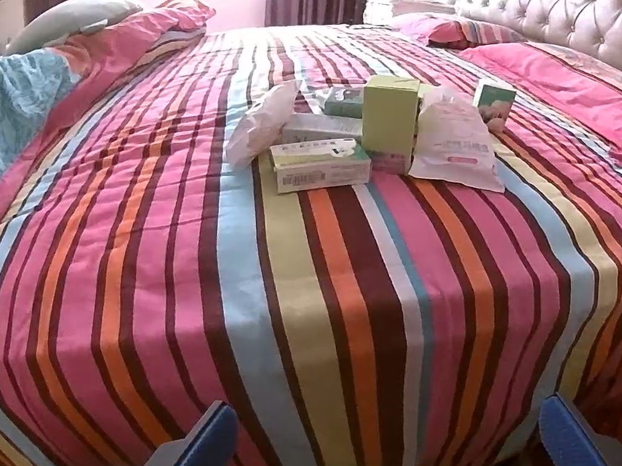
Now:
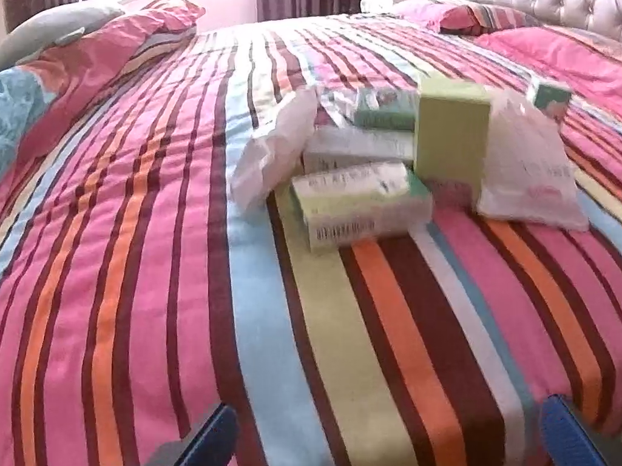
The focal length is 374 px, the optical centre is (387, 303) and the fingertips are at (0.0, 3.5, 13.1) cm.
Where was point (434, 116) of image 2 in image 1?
[375, 102]
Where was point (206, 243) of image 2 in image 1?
[203, 187]
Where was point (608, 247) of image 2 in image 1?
[519, 206]
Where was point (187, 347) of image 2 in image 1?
[181, 246]
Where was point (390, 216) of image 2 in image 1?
[337, 172]
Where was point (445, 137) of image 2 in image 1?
[383, 117]
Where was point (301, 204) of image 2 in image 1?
[274, 160]
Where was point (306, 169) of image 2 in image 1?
[283, 141]
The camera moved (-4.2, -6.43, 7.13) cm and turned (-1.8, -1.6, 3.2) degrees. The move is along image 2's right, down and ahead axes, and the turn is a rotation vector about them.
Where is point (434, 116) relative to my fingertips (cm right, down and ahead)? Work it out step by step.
In image 1: (375, 102)
Lens distortion: too large to triangulate
Estimated depth ≈ 21.5 cm
Right of the camera ≈ 3.0 cm
Down from the camera ≈ -11.8 cm
From the fingertips = (right, down, depth) − fingertips = (3.0, -11.8, 21.5) − (0.0, 3.5, 13.1) = (3.0, -15.3, 8.4) cm
Between the fingers? no
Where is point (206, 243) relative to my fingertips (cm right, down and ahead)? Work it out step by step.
In image 1: (203, 187)
Lens distortion: too large to triangulate
Estimated depth ≈ 22.6 cm
Right of the camera ≈ -12.1 cm
Down from the camera ≈ -4.0 cm
From the fingertips = (right, down, depth) − fingertips = (-12.1, -4.0, 22.6) − (0.0, 3.5, 13.1) = (-12.1, -7.5, 9.5) cm
Between the fingers? no
